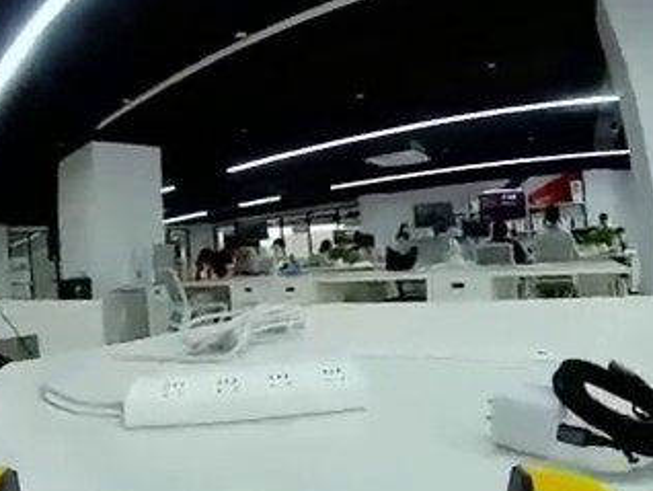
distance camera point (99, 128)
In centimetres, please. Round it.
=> 436 centimetres.
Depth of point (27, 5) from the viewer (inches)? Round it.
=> 83 inches.
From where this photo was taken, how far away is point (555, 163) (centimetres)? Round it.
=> 516 centimetres.
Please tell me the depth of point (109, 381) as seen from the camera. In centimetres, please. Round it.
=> 46 centimetres.
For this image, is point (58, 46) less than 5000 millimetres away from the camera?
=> Yes.
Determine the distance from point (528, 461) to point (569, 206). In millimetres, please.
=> 5764 millimetres.
